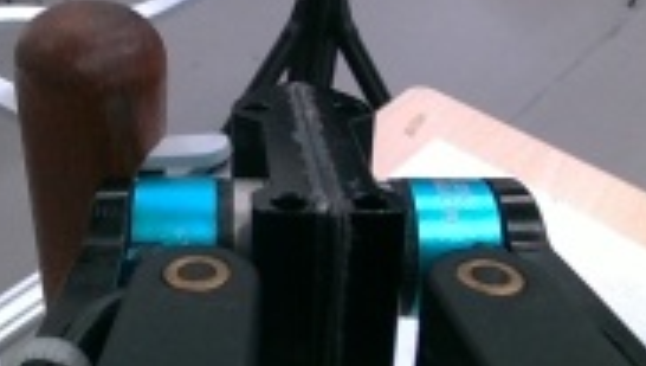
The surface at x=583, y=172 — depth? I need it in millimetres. Around 808 millimetres
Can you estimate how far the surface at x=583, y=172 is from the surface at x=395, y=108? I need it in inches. Around 7.8 inches
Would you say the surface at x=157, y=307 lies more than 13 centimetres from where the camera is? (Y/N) N
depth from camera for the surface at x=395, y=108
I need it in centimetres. Around 85.1 centimetres
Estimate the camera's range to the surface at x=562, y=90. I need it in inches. Around 82.5 inches
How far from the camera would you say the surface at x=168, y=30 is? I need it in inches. Around 82.0 inches
